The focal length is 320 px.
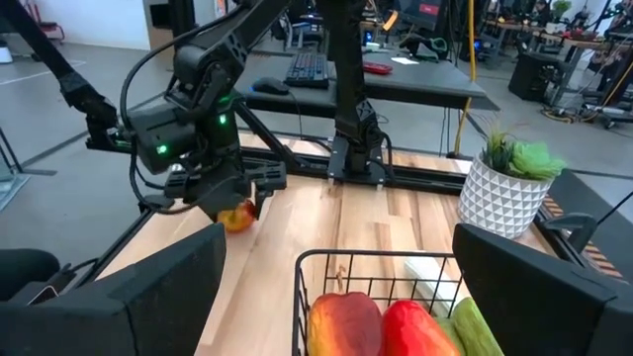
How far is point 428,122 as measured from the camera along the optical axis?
3.474 meters

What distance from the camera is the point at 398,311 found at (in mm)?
303

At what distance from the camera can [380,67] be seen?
3.386 feet

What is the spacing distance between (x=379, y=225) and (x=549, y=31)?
554.4 centimetres

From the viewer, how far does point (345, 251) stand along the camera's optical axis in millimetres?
336

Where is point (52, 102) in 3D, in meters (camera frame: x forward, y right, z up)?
(3.095, -2.558, 0.763)

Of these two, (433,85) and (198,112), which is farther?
(433,85)

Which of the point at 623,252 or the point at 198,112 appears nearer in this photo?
the point at 198,112

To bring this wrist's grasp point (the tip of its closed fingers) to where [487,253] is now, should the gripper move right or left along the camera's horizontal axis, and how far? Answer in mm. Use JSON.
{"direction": "right", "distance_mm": 38}

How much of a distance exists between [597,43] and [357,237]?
527.4 centimetres

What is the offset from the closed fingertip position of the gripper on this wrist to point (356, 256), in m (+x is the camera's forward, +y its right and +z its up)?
(0.409, 0.058, -0.105)

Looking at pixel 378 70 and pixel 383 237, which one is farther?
pixel 378 70

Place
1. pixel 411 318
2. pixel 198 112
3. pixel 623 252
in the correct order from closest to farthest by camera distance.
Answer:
pixel 411 318, pixel 198 112, pixel 623 252

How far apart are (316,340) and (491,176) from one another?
1.469 ft

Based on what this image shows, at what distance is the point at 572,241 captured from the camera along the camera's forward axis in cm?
59.5

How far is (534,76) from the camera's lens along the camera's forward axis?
4.533 meters

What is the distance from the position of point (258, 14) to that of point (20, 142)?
2942 millimetres

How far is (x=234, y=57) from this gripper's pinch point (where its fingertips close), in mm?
332

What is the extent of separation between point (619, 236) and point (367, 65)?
90.45 inches

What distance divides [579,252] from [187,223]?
713 mm

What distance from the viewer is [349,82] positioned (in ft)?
1.906

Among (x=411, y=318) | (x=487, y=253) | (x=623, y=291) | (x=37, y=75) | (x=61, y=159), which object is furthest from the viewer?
(x=37, y=75)

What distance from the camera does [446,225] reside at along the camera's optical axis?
607mm

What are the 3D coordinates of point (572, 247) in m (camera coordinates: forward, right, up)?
(0.551, 0.450, -0.118)

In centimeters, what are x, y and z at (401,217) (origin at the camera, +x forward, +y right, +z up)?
(62.0, 16.8, -7.1)

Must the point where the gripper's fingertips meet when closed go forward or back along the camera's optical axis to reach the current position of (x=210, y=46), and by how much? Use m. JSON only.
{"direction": "forward", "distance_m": 0.257}

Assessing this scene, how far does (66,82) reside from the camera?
0.648 meters
